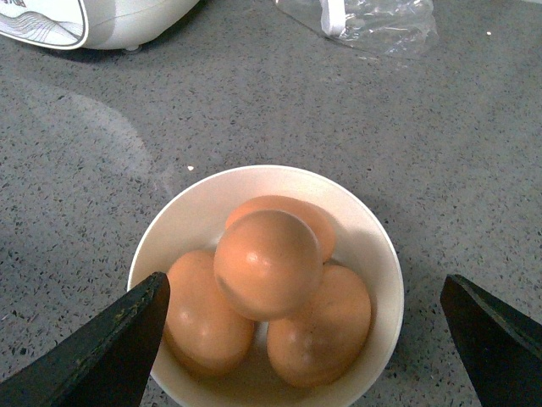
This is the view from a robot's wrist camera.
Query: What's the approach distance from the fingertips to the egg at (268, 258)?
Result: That'd be 0.013 m.
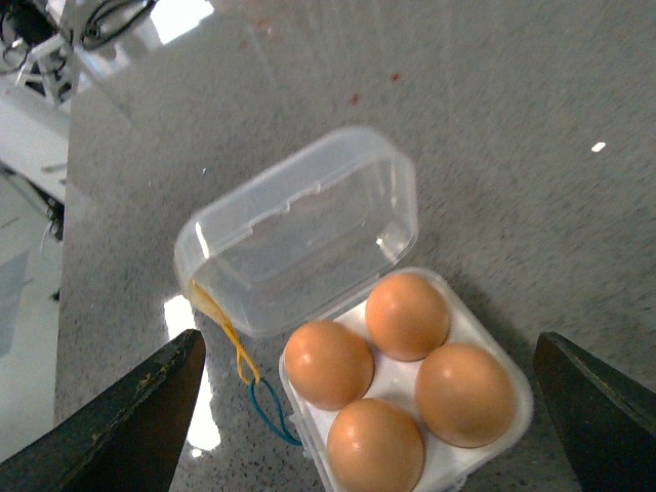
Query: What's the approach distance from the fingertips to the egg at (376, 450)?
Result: That'd be 0.024 m.
